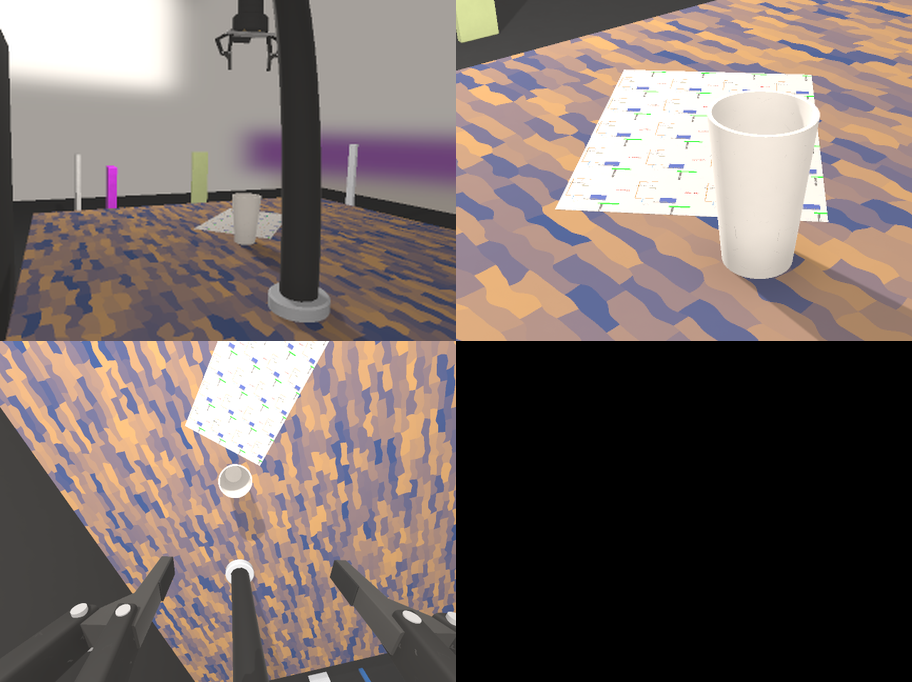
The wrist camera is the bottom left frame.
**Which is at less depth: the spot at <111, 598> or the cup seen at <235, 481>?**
Of the spot at <111, 598> and the cup seen at <235, 481>, the camera is closer to the cup seen at <235, 481>.

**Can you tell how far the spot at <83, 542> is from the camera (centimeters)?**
Seen from the camera, the spot at <83, 542> lies at a depth of 56.6 centimeters.

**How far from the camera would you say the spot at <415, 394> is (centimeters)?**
The depth of the spot at <415, 394> is 42.0 centimeters.

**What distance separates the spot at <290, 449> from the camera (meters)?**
The camera is separated from the spot at <290, 449> by 0.459 meters.

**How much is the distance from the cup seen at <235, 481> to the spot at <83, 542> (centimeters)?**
The distance of the cup seen at <235, 481> from the spot at <83, 542> is about 50.9 centimeters.

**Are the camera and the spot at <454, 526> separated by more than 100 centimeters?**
no

